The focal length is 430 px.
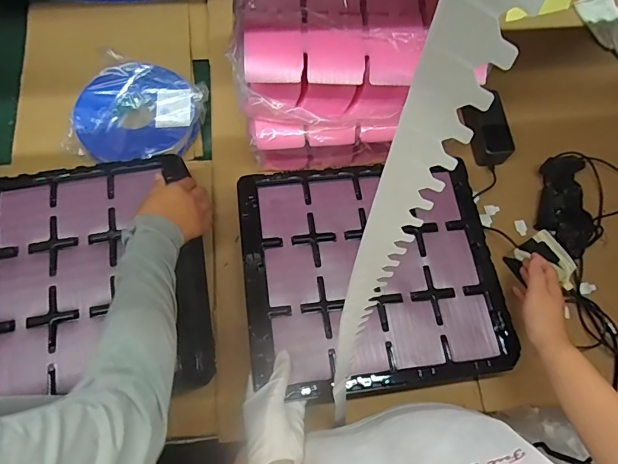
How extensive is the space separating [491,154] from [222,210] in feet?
1.567

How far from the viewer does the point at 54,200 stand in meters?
0.619

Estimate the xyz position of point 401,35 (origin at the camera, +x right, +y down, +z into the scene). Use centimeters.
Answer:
(12.0, -25.5, 55.5)

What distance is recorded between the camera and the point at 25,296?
0.576 metres

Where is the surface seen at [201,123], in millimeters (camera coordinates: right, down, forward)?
(-196, -199, 778)

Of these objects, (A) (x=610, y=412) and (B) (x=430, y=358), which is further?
(B) (x=430, y=358)

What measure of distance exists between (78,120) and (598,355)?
36.72 inches

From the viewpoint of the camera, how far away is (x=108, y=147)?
0.725 metres

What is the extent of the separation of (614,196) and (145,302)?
2.577 feet

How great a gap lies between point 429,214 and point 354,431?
0.336 metres

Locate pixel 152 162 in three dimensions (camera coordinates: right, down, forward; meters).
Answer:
(-0.234, -0.104, 0.639)

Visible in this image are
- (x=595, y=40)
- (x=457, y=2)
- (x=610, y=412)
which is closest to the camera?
(x=457, y=2)

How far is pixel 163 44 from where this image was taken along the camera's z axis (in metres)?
0.841

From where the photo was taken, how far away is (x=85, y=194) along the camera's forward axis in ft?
2.043

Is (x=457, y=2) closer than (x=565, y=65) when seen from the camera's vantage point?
Yes

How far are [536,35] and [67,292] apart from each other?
1.004m

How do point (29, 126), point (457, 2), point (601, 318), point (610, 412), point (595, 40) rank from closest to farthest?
1. point (457, 2)
2. point (610, 412)
3. point (601, 318)
4. point (29, 126)
5. point (595, 40)

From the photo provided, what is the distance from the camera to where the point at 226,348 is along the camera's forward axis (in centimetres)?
65.5

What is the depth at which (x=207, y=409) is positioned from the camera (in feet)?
2.058

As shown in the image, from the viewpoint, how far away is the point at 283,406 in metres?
0.520

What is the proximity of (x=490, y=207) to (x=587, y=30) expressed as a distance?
459 mm

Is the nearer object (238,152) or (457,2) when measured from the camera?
(457,2)

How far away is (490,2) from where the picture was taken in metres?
0.126
